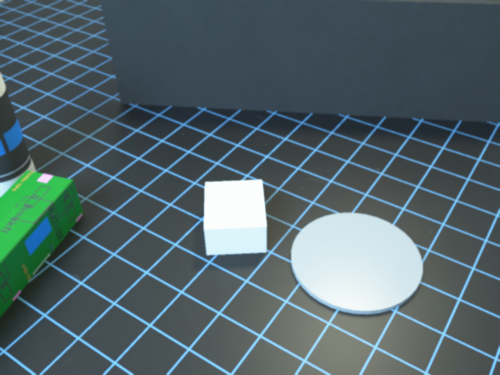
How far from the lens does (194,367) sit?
335mm

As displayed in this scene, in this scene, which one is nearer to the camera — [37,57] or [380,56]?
[380,56]

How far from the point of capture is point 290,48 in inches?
20.06

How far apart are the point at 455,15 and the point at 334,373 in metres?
0.33

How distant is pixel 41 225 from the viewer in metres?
0.39

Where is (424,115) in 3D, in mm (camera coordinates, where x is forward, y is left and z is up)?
(539, -177, 73)

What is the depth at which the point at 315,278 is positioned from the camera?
38.2cm

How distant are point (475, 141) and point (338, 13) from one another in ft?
0.59

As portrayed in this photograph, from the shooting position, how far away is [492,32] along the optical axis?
18.75 inches

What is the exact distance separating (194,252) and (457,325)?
193mm

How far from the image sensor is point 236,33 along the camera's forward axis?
1.663ft

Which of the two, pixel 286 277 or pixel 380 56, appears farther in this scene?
pixel 380 56

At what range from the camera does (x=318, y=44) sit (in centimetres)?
50.3

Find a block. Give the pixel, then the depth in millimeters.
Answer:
(234, 217), 397 millimeters

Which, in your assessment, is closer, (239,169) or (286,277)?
(286,277)

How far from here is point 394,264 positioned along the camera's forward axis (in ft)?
1.28

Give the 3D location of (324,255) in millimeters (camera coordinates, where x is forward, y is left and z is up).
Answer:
(399, -56, -51)

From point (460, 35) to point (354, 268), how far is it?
245mm
